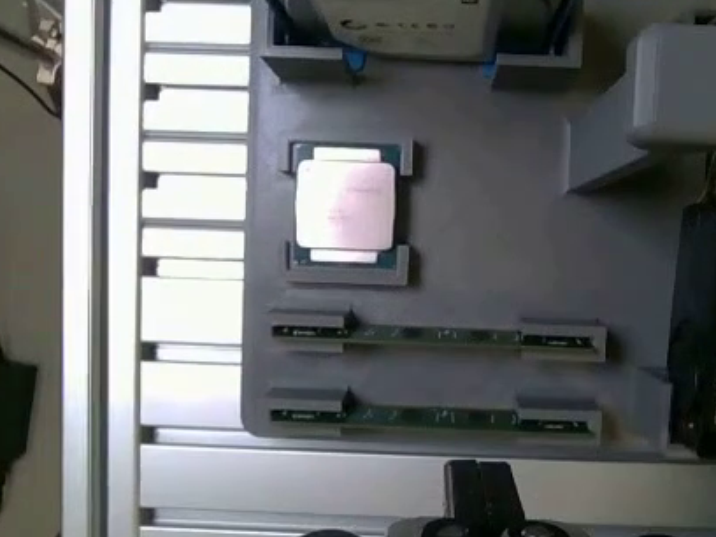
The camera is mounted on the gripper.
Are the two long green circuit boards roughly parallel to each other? Yes, they lie roughly parallel to each other.
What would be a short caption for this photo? Computer parts in a grey fixture
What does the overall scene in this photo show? A grey moulded fixture sits on a slotted metal surface and holds computer parts. A square processor chip rests in one holder, with two long green circuit boards standing in slots beside it. Part of a black gripper shows at the edge of the view.
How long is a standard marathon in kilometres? About 42.2 kilometres
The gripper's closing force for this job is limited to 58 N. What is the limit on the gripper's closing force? The closing force is limited to 58 N.
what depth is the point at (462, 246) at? 308mm
